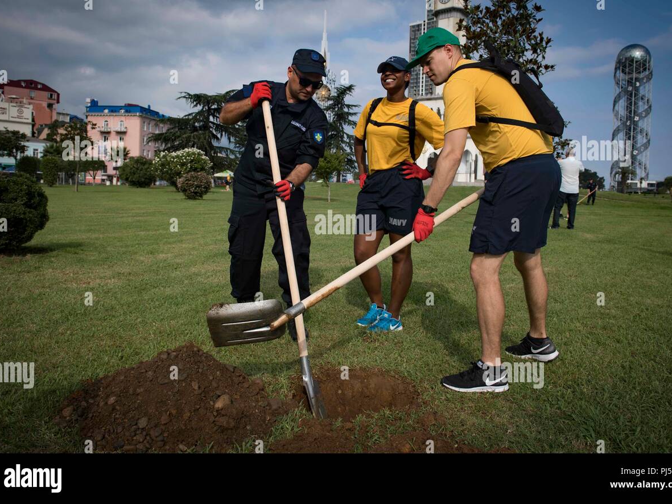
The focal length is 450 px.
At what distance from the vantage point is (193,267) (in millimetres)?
7741

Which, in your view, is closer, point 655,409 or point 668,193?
point 655,409

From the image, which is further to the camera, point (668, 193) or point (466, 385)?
point (668, 193)

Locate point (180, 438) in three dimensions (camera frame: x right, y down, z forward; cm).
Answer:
(-87, 105, 254)

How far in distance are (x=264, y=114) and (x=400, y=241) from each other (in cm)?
157

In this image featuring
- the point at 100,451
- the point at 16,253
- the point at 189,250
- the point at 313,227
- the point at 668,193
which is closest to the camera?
the point at 100,451

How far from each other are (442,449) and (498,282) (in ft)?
4.11

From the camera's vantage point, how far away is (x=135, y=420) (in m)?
2.61

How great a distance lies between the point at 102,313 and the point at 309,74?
335 centimetres

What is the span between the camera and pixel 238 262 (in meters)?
4.21

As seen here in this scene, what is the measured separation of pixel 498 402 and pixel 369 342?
1.39m

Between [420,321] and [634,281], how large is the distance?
4402mm

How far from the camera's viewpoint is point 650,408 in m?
2.91

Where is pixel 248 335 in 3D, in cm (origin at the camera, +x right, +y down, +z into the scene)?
(-61, 58, 315)

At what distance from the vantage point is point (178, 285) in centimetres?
629

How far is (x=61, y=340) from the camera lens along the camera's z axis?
4.02 metres

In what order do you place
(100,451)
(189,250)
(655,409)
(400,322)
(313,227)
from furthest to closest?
(313,227)
(189,250)
(400,322)
(655,409)
(100,451)

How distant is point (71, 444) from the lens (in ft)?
8.07

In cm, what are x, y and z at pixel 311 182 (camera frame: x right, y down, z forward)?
(-311, -883, 5733)

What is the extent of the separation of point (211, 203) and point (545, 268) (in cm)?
2177

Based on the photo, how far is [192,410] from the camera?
8.76 ft

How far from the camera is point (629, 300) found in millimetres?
5772

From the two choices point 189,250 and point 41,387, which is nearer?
point 41,387
